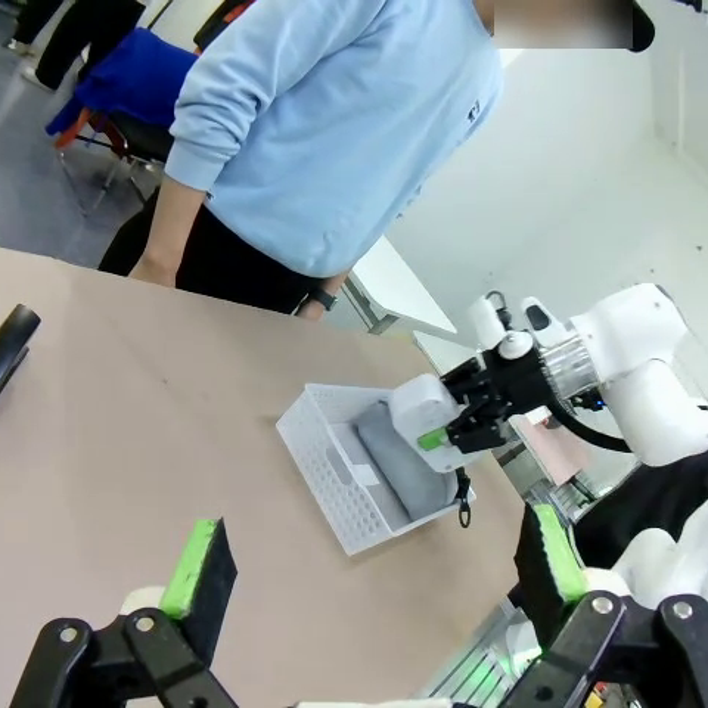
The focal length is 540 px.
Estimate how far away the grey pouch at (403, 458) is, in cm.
80.8
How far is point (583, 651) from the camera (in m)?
0.074
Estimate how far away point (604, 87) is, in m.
2.314
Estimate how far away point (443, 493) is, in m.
0.735
